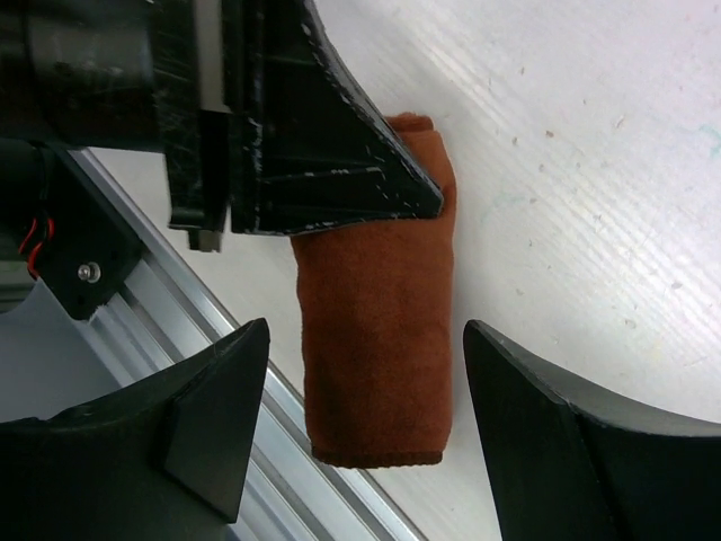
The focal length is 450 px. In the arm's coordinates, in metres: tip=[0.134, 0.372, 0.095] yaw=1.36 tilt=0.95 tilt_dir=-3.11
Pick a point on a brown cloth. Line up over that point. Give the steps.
Brown cloth: at (374, 281)
Where the gripper would land: (388, 324)
Error right in the picture ~ -0.006 m
Error up in the picture ~ 0.017 m
Picture right, in the arm's axes = (cos(yaw), sin(yaw)) = (cos(1.36), sin(1.36)) = (0.209, 0.978)
Picture up, in the arm's axes = (-sin(yaw), cos(yaw)) = (-0.978, 0.209)
Move = error right * picture right + error up * picture up = -0.006 * (0.209, 0.978) + 0.017 * (-0.978, 0.209) = (-0.018, -0.002) m
New position = tip + move = (0.134, 0.372) + (-0.018, -0.002) = (0.116, 0.370) m
Distance to move = sqrt((-0.018)**2 + (-0.002)**2) = 0.018 m
Lined up already (within 0.02 m)? 0.018 < 0.02, so yes
